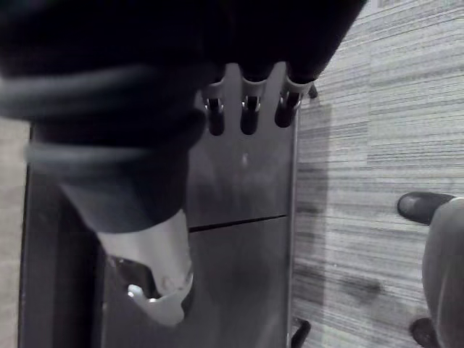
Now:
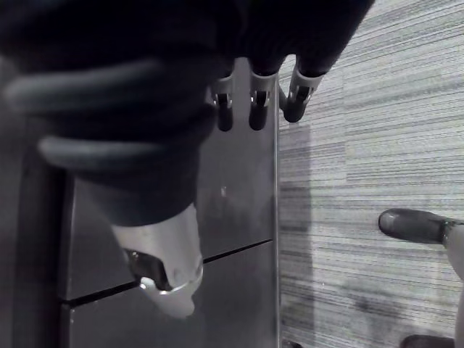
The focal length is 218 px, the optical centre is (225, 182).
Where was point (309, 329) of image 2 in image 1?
[318, 307]
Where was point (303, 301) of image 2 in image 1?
[314, 281]
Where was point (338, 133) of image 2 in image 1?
[361, 113]
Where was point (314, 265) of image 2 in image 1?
[327, 246]
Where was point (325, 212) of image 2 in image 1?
[342, 194]
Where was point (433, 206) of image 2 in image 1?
[456, 190]
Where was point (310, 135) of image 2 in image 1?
[331, 114]
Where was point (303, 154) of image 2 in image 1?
[322, 134]
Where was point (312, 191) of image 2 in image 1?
[330, 173]
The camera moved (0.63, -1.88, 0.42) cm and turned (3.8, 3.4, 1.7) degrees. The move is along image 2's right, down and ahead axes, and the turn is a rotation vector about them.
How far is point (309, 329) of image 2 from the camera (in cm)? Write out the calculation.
Same point in image 1: (318, 307)
Lens distortion: small
Corrected for the turn = (318, 307) rotated by (-3.8, -3.4, -1.7) degrees = (310, 321)
Shift in y = 321 − 329 = -8 px, too small to triangulate
Depth ≈ 58.6 cm
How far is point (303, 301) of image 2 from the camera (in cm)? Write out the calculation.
Same point in image 1: (314, 281)
Lens distortion: small
Corrected for the turn = (314, 281) rotated by (-3.8, -3.4, -1.7) degrees = (305, 294)
Shift in y = 294 − 301 = -7 px, too small to triangulate
Depth ≈ 60.1 cm
